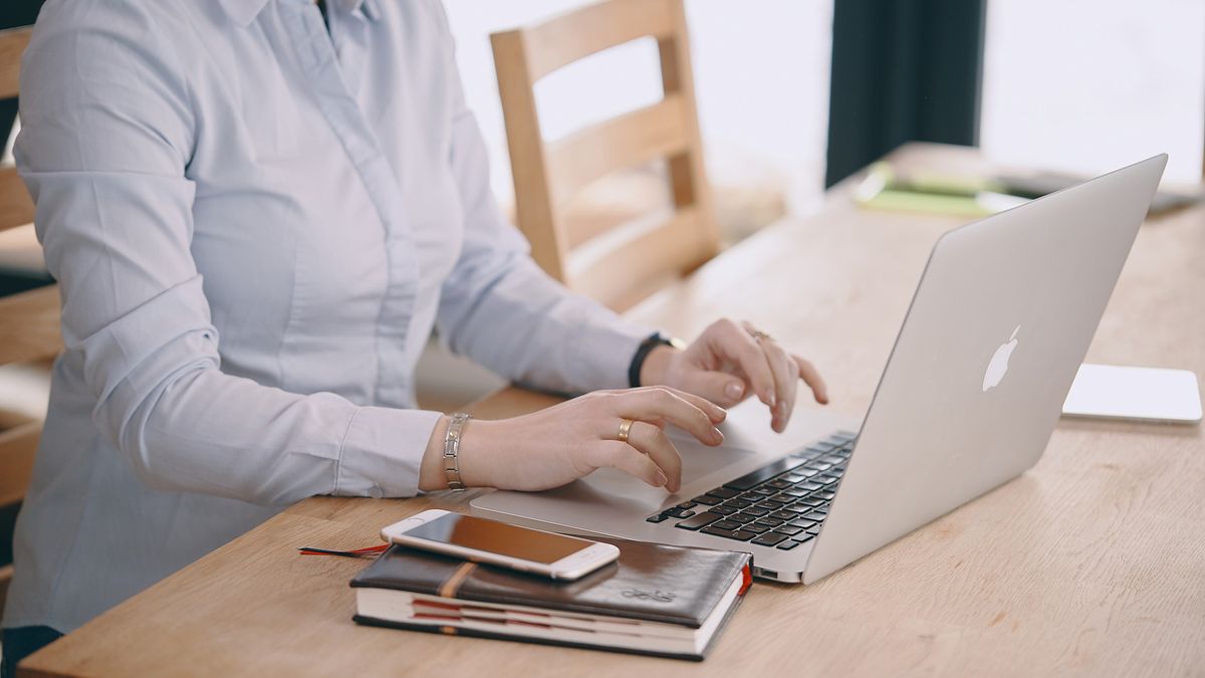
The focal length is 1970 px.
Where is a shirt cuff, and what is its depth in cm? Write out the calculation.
Pixel: (384, 453)
Opposite edges: (341, 495), (426, 410)
Size in pixels = √((426 - 341)² + (495 - 410)²) = 120 px
Actual size ≈ 7.0 cm
Depth = focal length · actual size / size in pixels = 1970 · 7.0 / 120 = 114.9 cm
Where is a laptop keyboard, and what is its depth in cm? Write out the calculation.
Pixel: (771, 498)
Opposite edges: (649, 520), (849, 460)
Size in pixels = √((849 - 649)² + (520 - 460)²) = 209 px
Actual size ≈ 12.1 cm
Depth = focal length · actual size / size in pixels = 1970 · 12.1 / 209 = 114.1 cm
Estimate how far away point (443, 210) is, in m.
1.363
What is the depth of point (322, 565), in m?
1.069
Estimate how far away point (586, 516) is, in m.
1.124
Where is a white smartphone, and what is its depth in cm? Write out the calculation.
Pixel: (499, 543)
Opposite edges: (384, 528), (613, 559)
Size in pixels = √((613 - 384)² + (559 - 528)²) = 231 px
Actual size ≈ 11.9 cm
Depth = focal length · actual size / size in pixels = 1970 · 11.9 / 231 = 101.5 cm
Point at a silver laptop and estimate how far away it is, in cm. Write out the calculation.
Pixel: (916, 415)
Opposite edges: (487, 516), (1162, 169)
Size in pixels = √((1162 - 487)² + (516 - 169)²) = 759 px
Actual size ≈ 42.5 cm
Depth = focal length · actual size / size in pixels = 1970 · 42.5 / 759 = 110.3 cm
